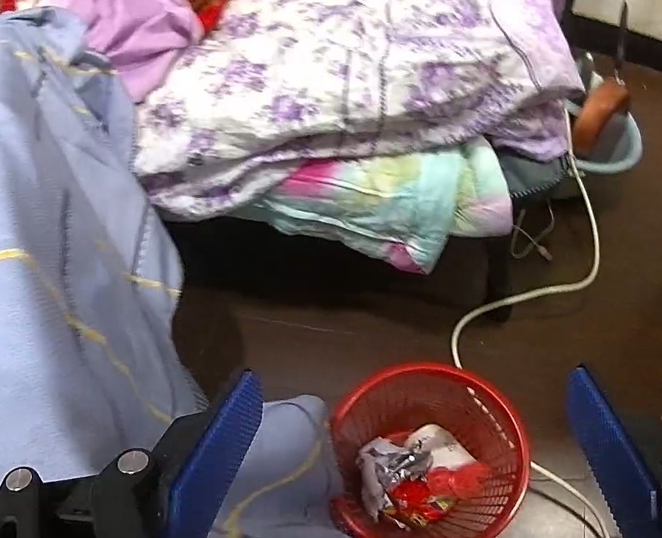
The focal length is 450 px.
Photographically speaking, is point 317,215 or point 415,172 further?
point 317,215

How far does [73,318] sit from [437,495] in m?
0.446

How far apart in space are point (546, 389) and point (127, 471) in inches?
26.06

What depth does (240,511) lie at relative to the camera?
0.175 meters

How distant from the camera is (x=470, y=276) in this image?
721 millimetres

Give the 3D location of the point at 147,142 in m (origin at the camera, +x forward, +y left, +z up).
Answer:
(0.449, 0.207, 0.134)

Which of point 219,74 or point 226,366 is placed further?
point 226,366

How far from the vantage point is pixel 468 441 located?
0.511 m

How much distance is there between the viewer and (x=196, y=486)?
0.255ft

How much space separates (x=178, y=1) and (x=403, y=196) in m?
0.447

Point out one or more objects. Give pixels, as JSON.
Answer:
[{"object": "small red mesh basket", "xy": [490, 427]}]

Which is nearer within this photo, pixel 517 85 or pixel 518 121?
pixel 517 85

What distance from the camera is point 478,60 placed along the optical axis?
0.345 meters

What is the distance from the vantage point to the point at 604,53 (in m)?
1.140

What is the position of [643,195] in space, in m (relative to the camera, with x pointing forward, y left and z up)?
(0.808, -0.693, 0.165)

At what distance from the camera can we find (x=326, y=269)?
2.440ft

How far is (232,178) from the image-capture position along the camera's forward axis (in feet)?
1.451

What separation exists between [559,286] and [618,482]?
2.336 ft
